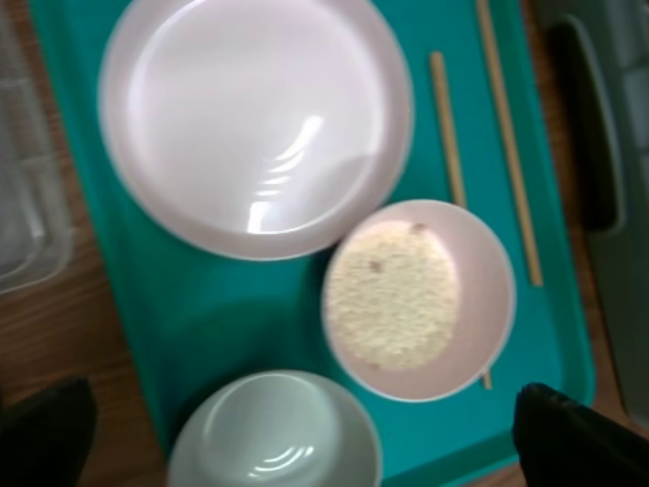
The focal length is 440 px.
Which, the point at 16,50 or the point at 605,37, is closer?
the point at 16,50

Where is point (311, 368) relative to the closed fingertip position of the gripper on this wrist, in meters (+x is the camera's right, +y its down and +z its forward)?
(-0.004, 0.050, 0.201)

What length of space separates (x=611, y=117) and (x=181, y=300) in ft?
1.010

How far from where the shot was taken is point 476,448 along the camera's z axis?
0.322m

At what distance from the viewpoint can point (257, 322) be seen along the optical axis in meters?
0.287

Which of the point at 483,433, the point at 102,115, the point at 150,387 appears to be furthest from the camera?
the point at 483,433

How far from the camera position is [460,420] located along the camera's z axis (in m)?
0.321

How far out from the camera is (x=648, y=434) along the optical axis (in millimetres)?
362

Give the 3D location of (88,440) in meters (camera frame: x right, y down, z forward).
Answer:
(-0.051, 0.042, 0.092)

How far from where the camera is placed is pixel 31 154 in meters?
0.250

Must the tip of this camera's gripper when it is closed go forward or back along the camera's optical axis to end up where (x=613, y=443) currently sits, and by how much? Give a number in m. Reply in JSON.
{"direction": "back", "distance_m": 0.026}

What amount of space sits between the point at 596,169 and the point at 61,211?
363mm

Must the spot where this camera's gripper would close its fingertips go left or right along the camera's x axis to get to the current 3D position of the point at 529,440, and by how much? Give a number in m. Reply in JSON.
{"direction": "right", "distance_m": 0.047}

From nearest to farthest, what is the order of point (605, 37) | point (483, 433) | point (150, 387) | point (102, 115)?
point (102, 115) → point (150, 387) → point (605, 37) → point (483, 433)

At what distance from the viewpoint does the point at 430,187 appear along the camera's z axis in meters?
0.311

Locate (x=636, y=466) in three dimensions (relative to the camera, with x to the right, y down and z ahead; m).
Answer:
(0.045, 0.032, 0.064)

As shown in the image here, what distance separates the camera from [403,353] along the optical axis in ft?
0.952

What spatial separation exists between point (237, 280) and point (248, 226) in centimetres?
3.6

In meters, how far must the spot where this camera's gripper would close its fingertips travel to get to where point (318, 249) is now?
0.186

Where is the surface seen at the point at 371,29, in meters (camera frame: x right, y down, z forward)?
(0.030, -0.137, 0.282)

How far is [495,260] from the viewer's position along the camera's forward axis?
0.276m

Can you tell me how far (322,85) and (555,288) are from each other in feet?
0.732

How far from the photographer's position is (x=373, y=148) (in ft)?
0.964

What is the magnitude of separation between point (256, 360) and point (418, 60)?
0.232 m

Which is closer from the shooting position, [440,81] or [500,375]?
[440,81]
